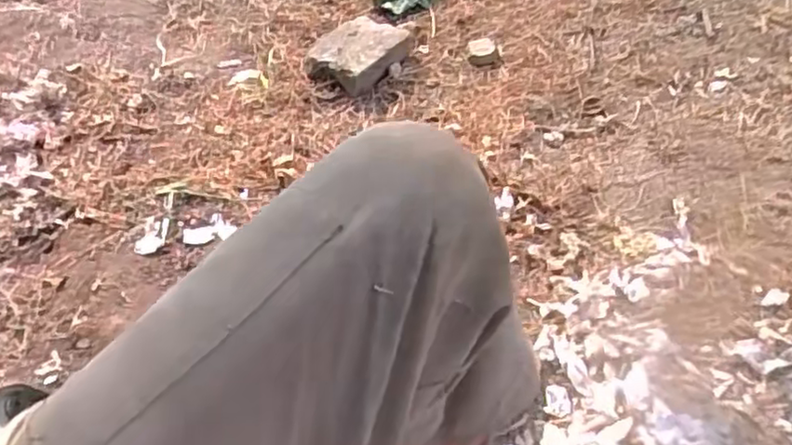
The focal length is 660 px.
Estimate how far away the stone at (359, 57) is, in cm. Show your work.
Opposite edges: (305, 71), (413, 35)
Real size ≈ 21.0 cm
Apparent size = sqrt((413 - 305)^2 + (71 - 35)^2) = 114 px
Distance = focal length * real size / apparent size = 660 * 21.0 / 114 = 121.6 cm
